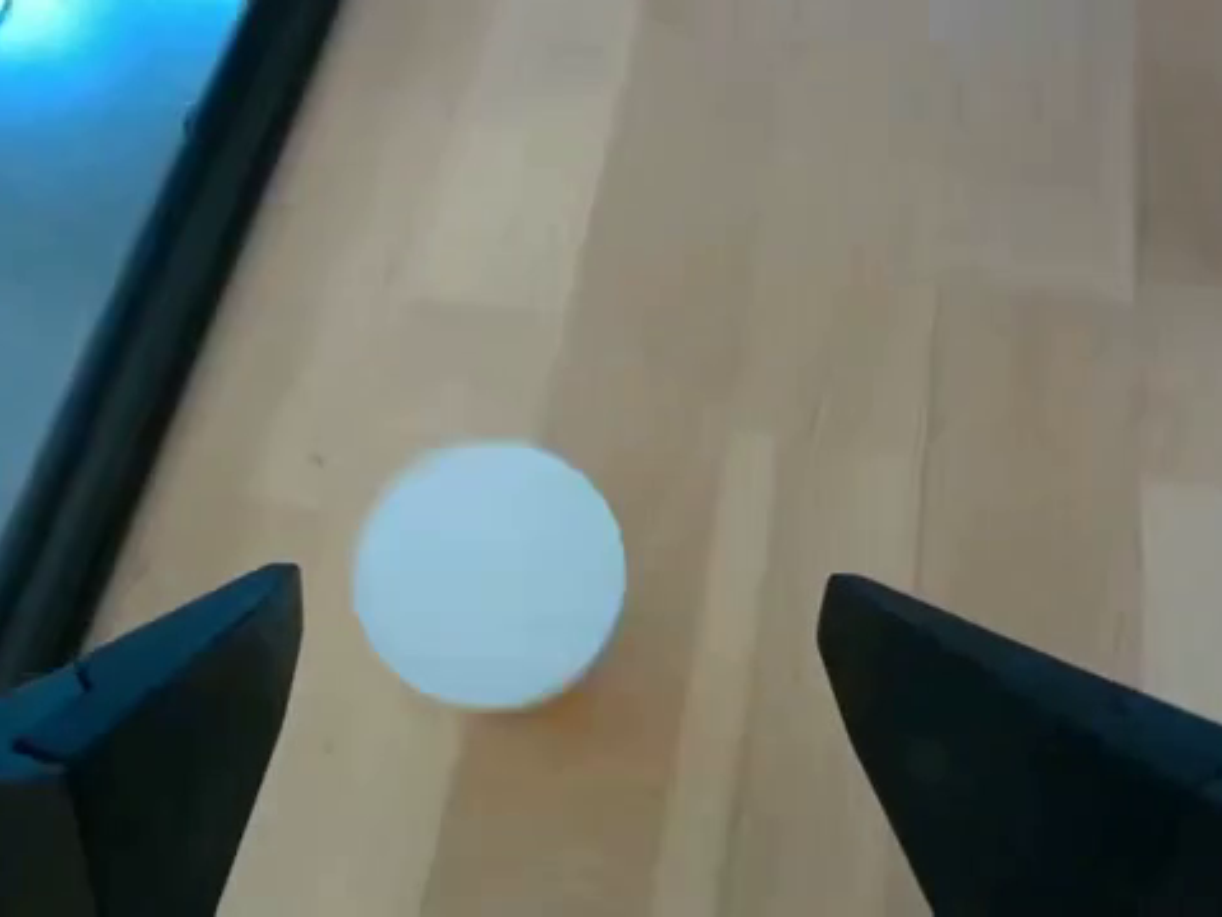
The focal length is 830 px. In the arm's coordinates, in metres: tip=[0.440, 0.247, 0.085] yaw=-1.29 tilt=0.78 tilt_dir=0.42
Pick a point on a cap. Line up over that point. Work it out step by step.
Cap: at (487, 574)
Where the gripper would land: (572, 642)
Gap right in the picture ≈ -0.012 m
Gap up in the picture ≈ 0.011 m
Picture right, in the arm's axes = (cos(yaw), sin(yaw)) = (cos(-1.29), sin(-1.29)) = (0.277, -0.961)
Picture up, in the arm's axes = (-sin(yaw), cos(yaw)) = (0.961, 0.277)
Move = gap right × picture right + gap up × picture up = -0.012 × (0.277, -0.961) + 0.011 × (0.961, 0.277) = (0.007, 0.015) m
Goal = tip + move = (0.440, 0.247) + (0.007, 0.015) = (0.447, 0.262) m
Length of the move = √(0.007² + 0.015²) = 0.017 m
Lined up already (within 0.02 m)? 0.017 < 0.02, so yes
